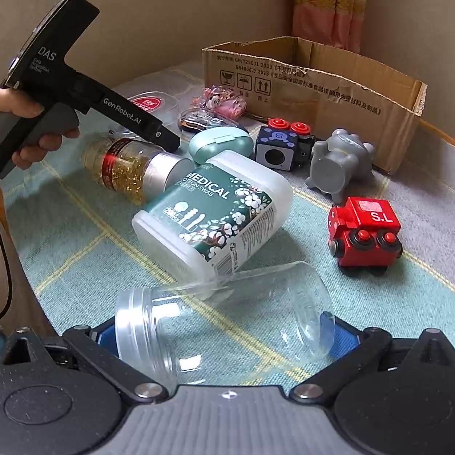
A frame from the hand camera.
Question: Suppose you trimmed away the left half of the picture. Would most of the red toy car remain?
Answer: yes

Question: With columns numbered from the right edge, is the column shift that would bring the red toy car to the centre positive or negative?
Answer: positive

